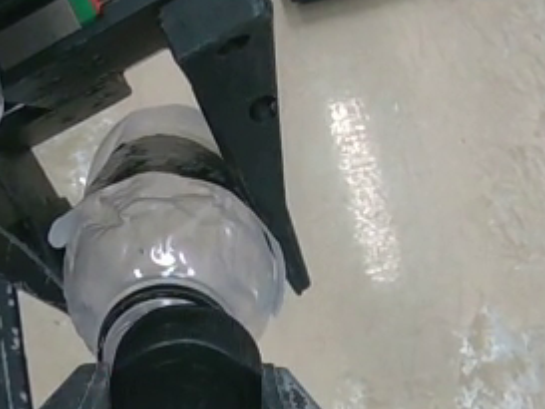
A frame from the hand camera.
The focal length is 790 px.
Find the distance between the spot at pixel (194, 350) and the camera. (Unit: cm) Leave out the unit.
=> 13.8
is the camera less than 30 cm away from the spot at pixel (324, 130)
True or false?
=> False
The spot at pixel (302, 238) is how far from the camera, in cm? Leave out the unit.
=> 46.9
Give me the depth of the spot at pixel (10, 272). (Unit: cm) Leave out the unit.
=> 20.9
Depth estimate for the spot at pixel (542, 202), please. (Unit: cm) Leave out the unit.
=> 47.0
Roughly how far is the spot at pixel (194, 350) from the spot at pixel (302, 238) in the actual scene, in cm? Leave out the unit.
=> 33.2
